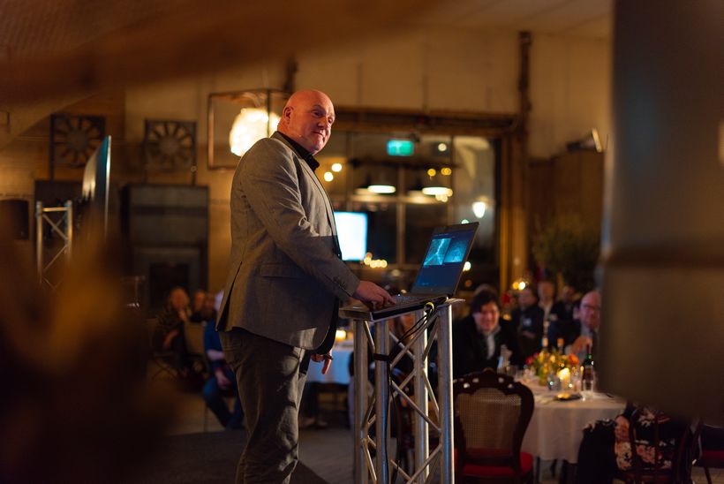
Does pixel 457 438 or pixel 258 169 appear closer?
pixel 258 169

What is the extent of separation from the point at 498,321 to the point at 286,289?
151 inches

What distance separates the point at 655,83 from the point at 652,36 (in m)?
0.02

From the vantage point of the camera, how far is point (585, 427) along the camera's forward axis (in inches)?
180

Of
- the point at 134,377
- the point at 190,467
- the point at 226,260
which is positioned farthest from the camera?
the point at 226,260

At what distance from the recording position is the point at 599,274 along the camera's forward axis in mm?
290

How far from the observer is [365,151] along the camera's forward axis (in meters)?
13.6

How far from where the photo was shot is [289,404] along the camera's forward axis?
2395 mm

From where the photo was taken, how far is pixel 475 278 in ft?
46.0

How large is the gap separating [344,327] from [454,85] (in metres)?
5.99

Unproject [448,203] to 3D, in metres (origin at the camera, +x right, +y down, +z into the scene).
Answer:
(1.41, -0.62, 14.02)

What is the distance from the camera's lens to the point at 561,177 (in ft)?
44.5

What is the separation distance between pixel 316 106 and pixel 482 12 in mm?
2190

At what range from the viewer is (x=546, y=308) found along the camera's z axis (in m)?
10.2

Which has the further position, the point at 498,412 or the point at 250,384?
the point at 498,412

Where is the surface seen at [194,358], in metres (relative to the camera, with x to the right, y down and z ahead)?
(-1.55, 1.08, 8.04)

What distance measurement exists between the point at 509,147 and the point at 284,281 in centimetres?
1211

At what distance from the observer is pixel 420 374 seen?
10.0 feet

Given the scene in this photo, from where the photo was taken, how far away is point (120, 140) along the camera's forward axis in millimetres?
10078

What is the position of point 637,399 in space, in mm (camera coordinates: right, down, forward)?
(90, 52, 284)

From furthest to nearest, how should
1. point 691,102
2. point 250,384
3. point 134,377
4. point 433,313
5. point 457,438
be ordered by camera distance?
point 457,438, point 433,313, point 250,384, point 134,377, point 691,102

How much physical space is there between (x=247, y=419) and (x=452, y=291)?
2.48 ft

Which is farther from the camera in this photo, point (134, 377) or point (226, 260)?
point (226, 260)
